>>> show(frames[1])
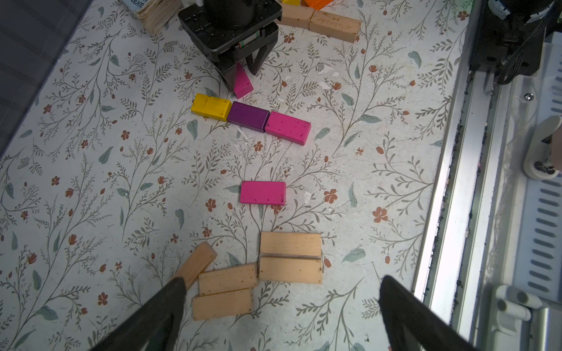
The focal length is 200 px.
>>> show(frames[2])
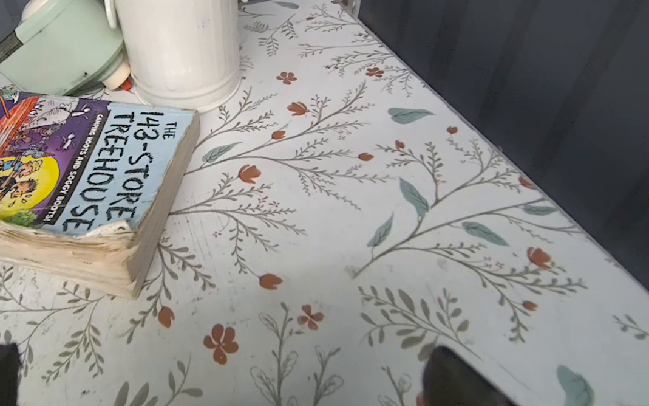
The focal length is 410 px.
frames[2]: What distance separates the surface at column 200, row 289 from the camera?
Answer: The distance between the camera and the surface at column 200, row 289 comes out to 8.7in.
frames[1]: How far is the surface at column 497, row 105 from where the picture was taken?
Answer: The estimated depth of the surface at column 497, row 105 from the camera is 9.8in.
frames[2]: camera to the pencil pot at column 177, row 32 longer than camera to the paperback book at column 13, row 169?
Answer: yes
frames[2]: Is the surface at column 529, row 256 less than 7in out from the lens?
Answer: no
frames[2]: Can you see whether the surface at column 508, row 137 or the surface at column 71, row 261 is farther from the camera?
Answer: Comparing the surface at column 508, row 137 with the surface at column 71, row 261, the object at greater depth is the surface at column 508, row 137.
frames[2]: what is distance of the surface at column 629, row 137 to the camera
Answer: From the lens, the surface at column 629, row 137 is about 11.5in away.
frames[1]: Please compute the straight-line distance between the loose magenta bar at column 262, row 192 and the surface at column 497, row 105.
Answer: The estimated distance from the surface at column 497, row 105 to the loose magenta bar at column 262, row 192 is 12.5in.
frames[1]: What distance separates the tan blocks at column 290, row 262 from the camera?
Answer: The photo places the tan blocks at column 290, row 262 at a depth of 9.4in.
